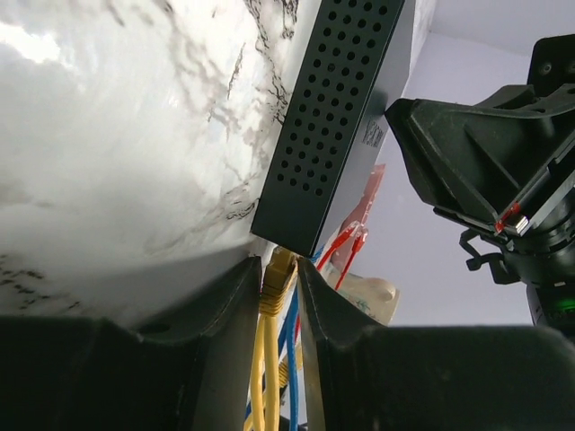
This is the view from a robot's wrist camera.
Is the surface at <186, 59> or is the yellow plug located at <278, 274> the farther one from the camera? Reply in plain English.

The yellow plug located at <278, 274> lies farther out.

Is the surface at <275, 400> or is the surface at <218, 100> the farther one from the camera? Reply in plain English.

The surface at <275, 400> lies farther out.

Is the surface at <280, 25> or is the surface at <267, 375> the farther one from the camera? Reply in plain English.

The surface at <267, 375> lies farther out.

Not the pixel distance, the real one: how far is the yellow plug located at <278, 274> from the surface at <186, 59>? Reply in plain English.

I get 10.0 centimeters.

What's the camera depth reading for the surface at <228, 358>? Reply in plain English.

I'd estimate 9.2 centimeters.

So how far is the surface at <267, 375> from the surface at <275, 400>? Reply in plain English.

About 1.3 centimeters, straight-line.

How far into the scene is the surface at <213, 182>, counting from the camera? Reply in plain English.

The surface at <213, 182> sits about 9.1 centimeters away.

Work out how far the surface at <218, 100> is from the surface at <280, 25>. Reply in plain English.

The distance is about 3.2 centimeters.

